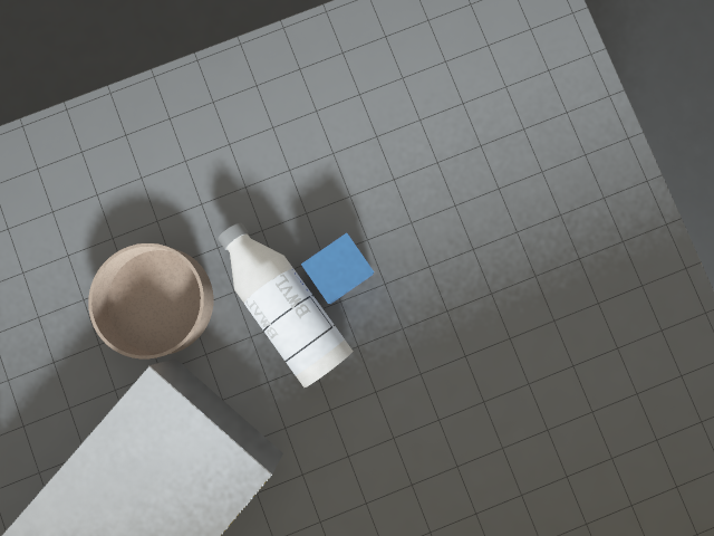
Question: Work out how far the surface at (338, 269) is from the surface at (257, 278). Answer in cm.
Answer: around 8.1 cm

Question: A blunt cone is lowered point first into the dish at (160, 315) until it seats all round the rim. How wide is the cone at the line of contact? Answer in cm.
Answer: around 11.2 cm

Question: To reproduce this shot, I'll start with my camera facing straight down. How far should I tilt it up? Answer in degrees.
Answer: around 4 degrees

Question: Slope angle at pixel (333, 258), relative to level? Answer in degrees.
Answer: around 0 degrees

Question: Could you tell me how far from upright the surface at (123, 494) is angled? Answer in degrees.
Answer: around 90 degrees

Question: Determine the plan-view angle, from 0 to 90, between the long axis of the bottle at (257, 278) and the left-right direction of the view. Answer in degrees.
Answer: around 54 degrees

